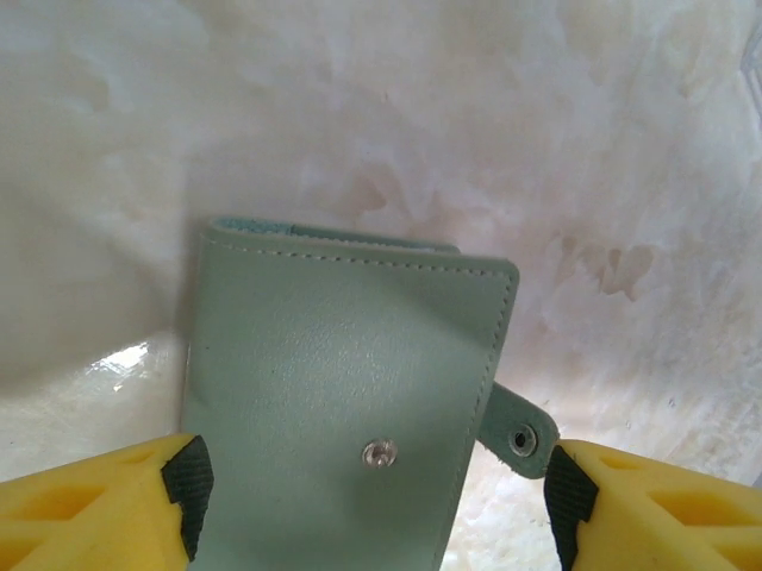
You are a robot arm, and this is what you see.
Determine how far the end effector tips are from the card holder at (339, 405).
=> 2.0 cm
